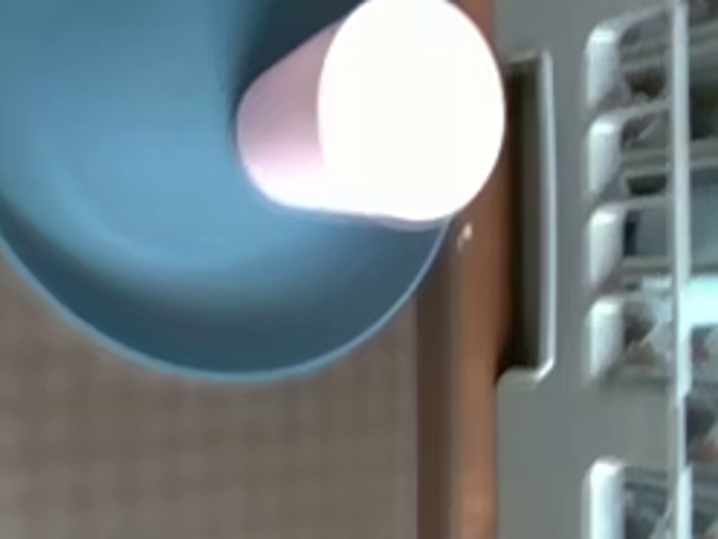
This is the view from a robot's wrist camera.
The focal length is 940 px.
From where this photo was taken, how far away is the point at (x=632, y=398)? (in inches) ~15.6in.
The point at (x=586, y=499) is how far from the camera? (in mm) ~414mm.
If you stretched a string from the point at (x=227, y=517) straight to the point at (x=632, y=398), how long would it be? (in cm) ~17.4cm.
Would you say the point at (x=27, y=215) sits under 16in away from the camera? Yes.
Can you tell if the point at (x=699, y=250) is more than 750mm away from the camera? No.
